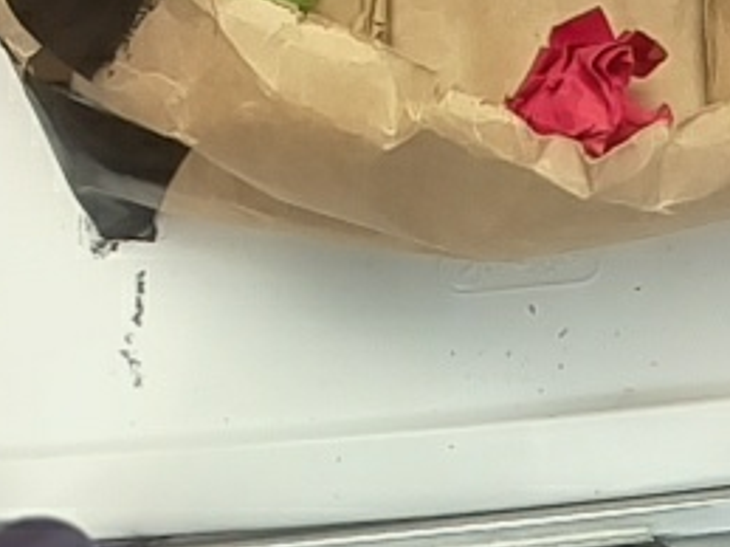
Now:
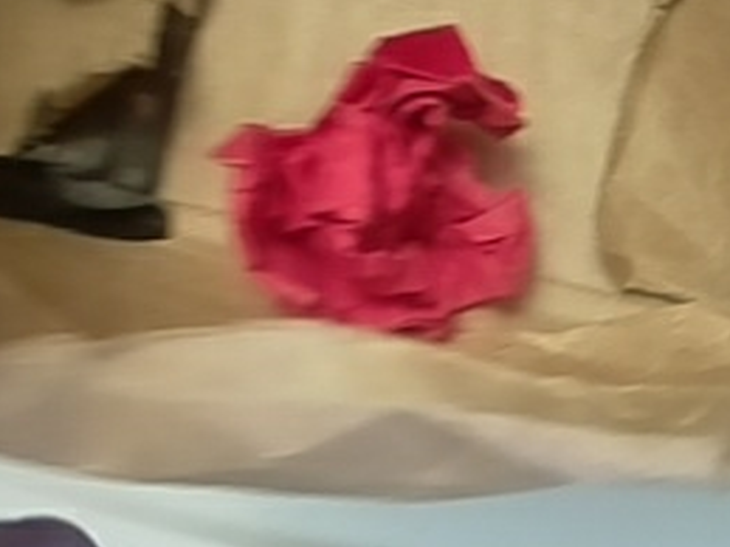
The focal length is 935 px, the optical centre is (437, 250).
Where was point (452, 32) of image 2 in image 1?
[599, 12]
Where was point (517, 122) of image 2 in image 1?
[654, 59]
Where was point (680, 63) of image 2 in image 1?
out of view
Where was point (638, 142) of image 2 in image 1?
[721, 58]
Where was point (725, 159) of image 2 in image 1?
out of view
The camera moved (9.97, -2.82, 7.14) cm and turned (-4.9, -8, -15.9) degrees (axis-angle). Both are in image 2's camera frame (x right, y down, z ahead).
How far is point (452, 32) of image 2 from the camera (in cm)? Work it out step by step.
In image 1: (599, 12)
Lens distortion: small
Without the rotation = (599, 12) rotated by (4.9, 8, 15.9) degrees = (817, -9)
Shift in x = 817 − 452 = 365 px
Pixels from centre = 817 − 437 = 380 px
Depth = (focal length × move right − pixels from centre × move ahead) / shift = (935 × 9.97 − 380 × 7.14) / 365 = (9321.95 − 2713.2) / 365 = 6608.75 / 365 = 18.1 cm
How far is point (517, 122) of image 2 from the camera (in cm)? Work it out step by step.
In image 1: (654, 59)
Lens distortion: small
Without the rotation = (654, 59) rotated by (4.9, 8, 15.9) degrees = (861, 54)
Shift in x = 861 − 517 = 344 px
Pixels from centre = 861 − 437 = 424 px
Depth = (focal length × move right − pixels from centre × move ahead) / shift = (935 × 9.97 − 424 × 7.14) / 344 = (9321.95 − 3027.36) / 344 = 6294.59 / 344 = 18.3 cm
